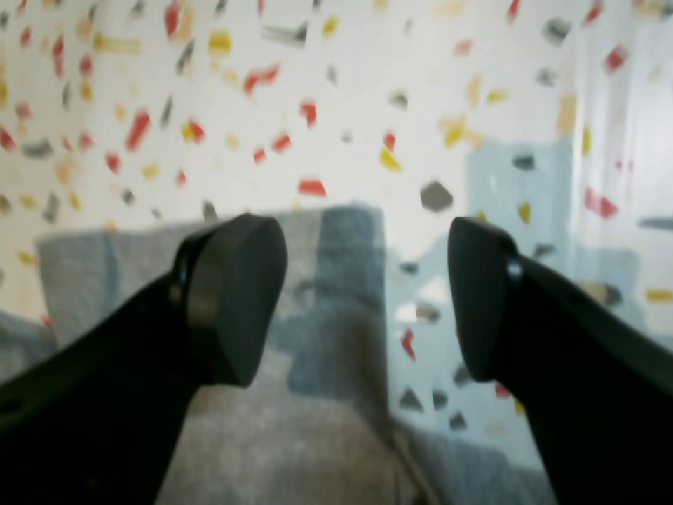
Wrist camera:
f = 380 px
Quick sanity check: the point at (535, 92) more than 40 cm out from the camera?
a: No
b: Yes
a
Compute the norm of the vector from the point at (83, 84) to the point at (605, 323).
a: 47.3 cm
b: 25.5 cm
b
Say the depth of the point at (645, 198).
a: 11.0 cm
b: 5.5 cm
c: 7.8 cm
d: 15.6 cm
d
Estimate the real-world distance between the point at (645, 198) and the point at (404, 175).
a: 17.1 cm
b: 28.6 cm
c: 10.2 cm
c
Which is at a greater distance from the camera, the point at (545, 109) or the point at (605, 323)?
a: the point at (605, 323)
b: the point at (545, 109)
b
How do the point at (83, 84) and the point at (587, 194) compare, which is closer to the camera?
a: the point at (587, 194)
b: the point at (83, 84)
a
